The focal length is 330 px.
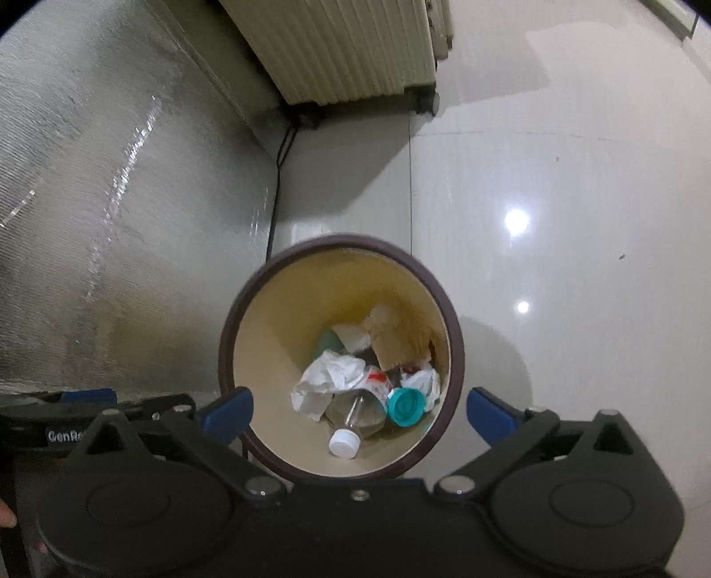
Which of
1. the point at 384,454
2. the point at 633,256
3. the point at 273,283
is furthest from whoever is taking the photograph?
the point at 633,256

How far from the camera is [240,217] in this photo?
0.534m

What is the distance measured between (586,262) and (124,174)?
708 mm

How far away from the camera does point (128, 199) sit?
30.7 centimetres

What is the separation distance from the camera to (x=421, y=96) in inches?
23.54

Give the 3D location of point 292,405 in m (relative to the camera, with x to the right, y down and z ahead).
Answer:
(-0.094, 0.129, 0.422)

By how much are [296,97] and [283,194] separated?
0.764 feet

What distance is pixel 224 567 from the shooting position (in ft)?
0.111

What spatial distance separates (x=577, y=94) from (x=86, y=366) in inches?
41.51

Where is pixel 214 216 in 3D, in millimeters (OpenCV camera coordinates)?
(-233, -144, 469)

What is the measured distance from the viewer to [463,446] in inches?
18.79

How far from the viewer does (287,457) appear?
30.3cm

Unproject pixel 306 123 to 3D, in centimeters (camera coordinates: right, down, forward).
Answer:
(-13.5, -44.3, 69.4)

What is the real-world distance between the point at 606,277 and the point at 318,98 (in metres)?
0.688

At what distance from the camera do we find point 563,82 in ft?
1.865

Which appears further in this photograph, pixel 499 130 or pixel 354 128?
pixel 354 128

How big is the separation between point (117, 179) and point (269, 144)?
0.401m

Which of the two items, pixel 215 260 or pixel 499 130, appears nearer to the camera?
pixel 215 260

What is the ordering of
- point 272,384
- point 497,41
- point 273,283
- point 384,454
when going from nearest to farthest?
point 384,454 < point 273,283 < point 272,384 < point 497,41

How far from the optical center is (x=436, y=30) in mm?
587

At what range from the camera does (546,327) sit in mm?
482

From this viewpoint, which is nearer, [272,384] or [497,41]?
[272,384]

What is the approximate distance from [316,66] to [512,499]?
72.0 centimetres
